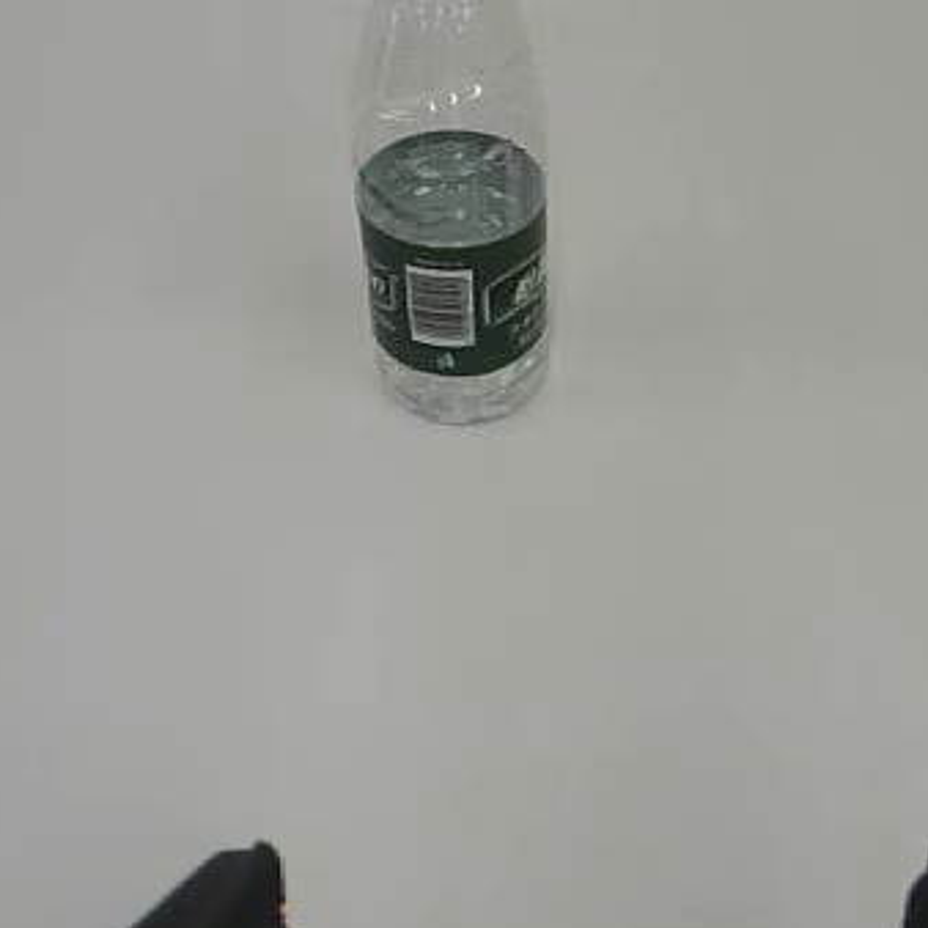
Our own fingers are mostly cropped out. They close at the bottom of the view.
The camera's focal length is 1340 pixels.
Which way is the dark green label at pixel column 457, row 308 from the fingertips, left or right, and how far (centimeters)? 3.5cm left
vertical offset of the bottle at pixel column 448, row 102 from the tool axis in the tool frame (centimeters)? 4.5cm up
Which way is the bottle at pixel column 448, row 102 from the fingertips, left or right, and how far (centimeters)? 3.4cm left
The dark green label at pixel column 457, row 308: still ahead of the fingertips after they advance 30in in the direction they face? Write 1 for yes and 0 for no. 0
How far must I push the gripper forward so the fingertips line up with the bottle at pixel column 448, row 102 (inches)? 12.6in
